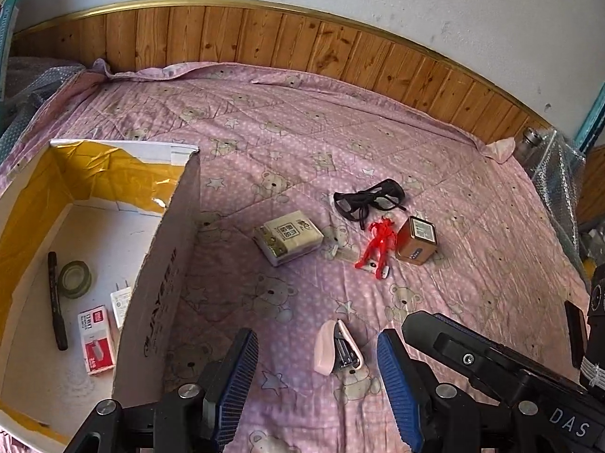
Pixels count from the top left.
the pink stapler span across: 4.5 centimeters
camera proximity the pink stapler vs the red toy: the pink stapler
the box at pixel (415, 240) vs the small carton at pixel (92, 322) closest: the small carton
